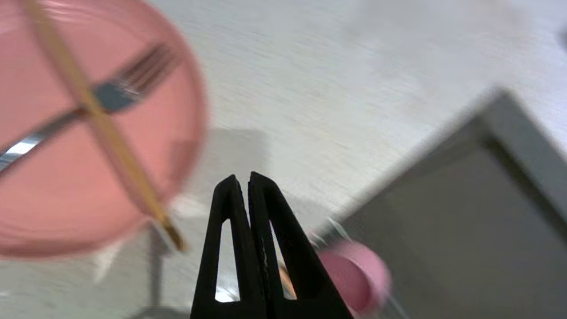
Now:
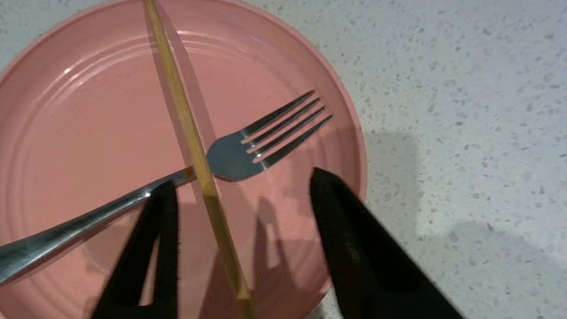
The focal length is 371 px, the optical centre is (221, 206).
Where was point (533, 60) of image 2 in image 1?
[300, 15]
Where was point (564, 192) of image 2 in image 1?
[328, 95]
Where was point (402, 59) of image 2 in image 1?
[219, 18]
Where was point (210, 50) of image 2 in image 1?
[74, 17]
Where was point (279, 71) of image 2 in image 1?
[134, 30]
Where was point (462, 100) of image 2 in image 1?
[262, 43]
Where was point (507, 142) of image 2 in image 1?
[293, 68]
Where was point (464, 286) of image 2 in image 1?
[282, 160]
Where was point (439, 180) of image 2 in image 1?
[257, 97]
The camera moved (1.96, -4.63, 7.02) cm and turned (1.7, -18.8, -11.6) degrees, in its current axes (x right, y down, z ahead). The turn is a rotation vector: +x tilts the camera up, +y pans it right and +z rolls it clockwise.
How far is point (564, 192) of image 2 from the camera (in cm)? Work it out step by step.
Match in image 1: (328, 95)
Lens distortion: small
Without the rotation = (328, 95) rotated by (-1.7, 18.8, 11.6) degrees = (502, 129)
Parallax in y = 129 - 192 = -63 px
Pixels from centre = 129 - 206 = -77 px
Depth = (focal length × move down - pixels from centre × move ahead) / parallax = (371 × (-4.63) - (-77) × 7.02) / (-63) = (-1717.73 - (-540.54)) / (-63) = -1177.19 / (-63) = 18.7 cm
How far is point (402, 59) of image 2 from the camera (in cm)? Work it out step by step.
Match in image 1: (219, 18)
Lens distortion: small
Without the rotation = (219, 18) rotated by (-1.7, 18.8, 11.6) degrees = (384, 35)
Parallax in y = 35 - 59 = -24 px
Pixels from centre = 35 - 206 = -171 px
Depth = (focal length × move down - pixels from centre × move ahead) / parallax = (371 × (-4.63) - (-171) × 7.02) / (-24) = (-1717.73 - (-1200.42)) / (-24) = -517.31 / (-24) = 21.6 cm
